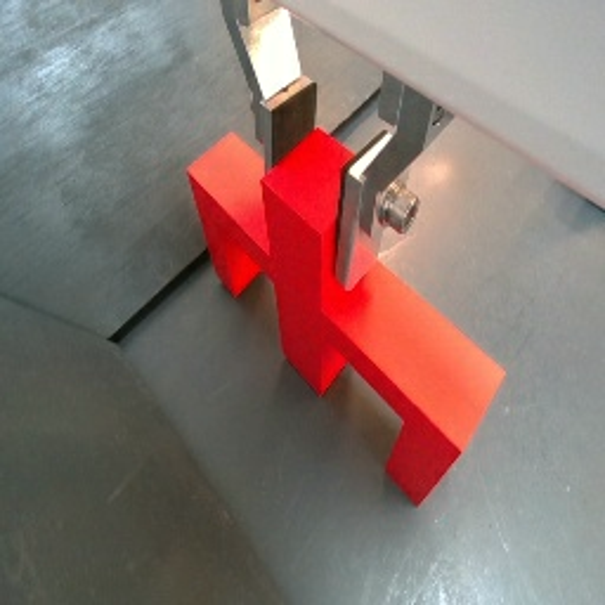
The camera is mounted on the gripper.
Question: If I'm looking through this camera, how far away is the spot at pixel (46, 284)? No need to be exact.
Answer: 21 centimetres

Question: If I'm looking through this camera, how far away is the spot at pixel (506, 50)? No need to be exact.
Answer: 6 centimetres

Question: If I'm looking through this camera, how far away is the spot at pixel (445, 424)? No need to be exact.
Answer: 13 centimetres

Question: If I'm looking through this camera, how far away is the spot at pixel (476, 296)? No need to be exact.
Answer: 23 centimetres

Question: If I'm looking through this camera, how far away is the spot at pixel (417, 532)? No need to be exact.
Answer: 17 centimetres

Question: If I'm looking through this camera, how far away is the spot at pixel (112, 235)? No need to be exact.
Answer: 22 centimetres

